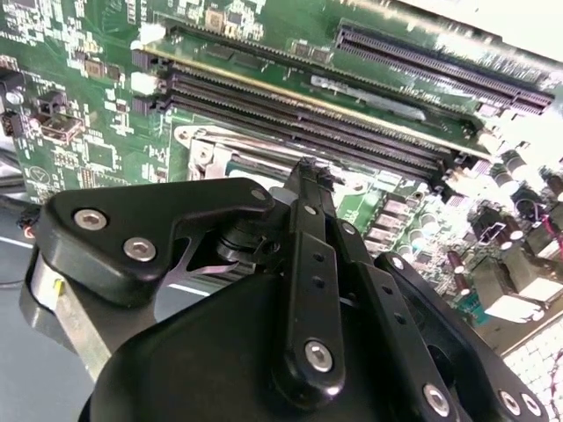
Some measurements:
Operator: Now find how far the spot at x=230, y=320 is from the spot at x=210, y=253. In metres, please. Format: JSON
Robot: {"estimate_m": 0.039}
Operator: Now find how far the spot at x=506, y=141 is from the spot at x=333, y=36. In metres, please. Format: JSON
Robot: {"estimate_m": 0.093}
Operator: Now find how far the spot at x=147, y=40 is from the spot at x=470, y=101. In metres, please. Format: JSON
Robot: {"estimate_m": 0.135}
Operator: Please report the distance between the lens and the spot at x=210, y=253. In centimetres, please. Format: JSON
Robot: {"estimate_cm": 10.7}
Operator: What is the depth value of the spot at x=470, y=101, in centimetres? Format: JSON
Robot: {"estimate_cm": 15.0}
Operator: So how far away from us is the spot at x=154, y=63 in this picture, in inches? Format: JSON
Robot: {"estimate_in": 5.6}
